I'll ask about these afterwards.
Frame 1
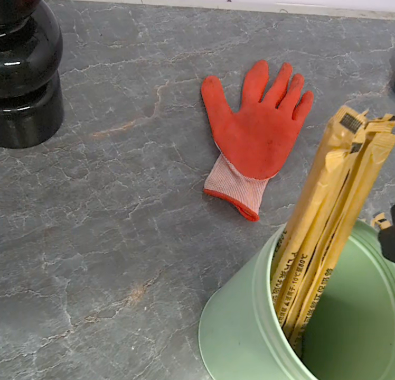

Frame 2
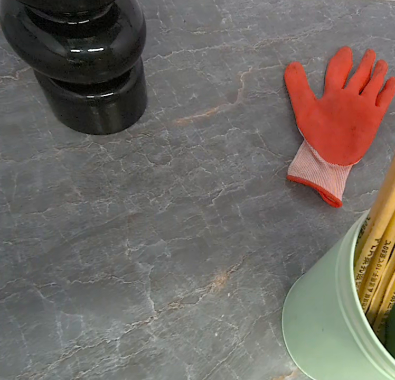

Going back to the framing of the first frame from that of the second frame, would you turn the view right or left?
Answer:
right
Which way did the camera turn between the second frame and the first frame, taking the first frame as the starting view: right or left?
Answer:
left
